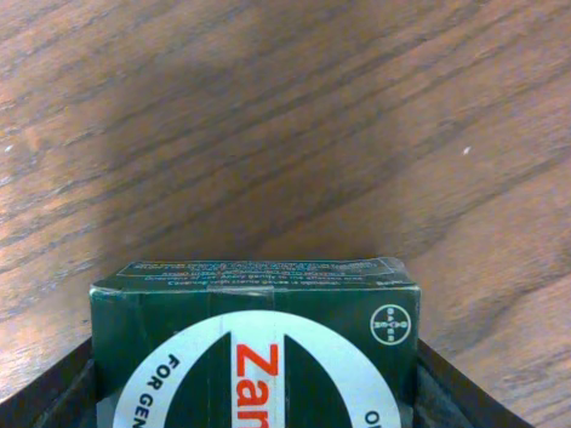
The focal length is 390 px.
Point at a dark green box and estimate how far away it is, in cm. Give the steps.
Pixel: (246, 347)
Opposite edges: (93, 347), (415, 347)
Size in the image = 415 - 93 = 322 px
True size: about 6.0 cm
Distance = focal length * true size / size in the image = 390 * 6.0 / 322 = 7.3 cm
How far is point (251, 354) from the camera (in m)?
0.073
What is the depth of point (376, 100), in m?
0.094
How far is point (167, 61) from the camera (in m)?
0.094
